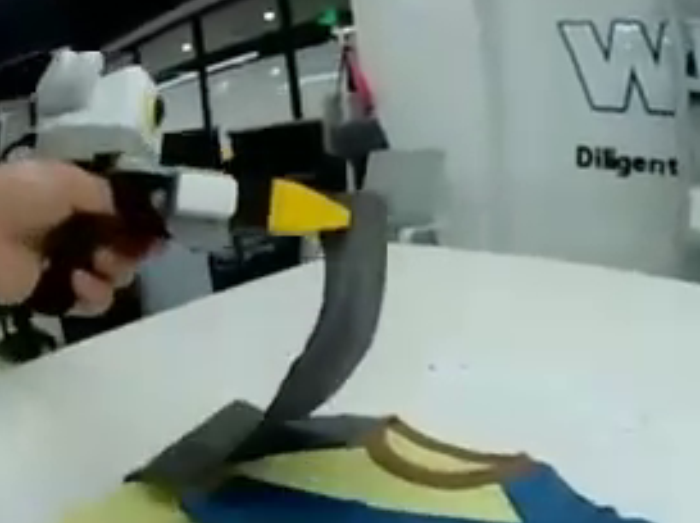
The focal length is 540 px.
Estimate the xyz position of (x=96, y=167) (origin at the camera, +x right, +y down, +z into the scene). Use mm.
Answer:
(-135, -56, 272)

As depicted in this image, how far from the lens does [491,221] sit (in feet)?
8.744

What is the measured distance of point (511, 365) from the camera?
57.7 cm

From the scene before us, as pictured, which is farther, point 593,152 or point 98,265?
point 593,152

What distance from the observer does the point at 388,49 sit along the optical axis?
2728 mm

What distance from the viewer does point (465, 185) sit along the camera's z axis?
264.8cm

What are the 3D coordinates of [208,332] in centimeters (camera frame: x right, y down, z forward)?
(-19.6, 9.7, 73.8)

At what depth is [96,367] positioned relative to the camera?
0.634m

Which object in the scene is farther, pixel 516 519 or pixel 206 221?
pixel 516 519

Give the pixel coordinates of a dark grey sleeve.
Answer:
(339,326)

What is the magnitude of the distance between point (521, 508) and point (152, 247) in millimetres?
290

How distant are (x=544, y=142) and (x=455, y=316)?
7.062 feet

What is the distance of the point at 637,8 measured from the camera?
2.156m

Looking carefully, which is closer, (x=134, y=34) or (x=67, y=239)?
(x=67, y=239)

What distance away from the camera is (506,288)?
880 millimetres

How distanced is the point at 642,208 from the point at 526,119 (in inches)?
28.18

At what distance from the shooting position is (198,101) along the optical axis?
185.30 inches

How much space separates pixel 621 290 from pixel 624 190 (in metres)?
1.851
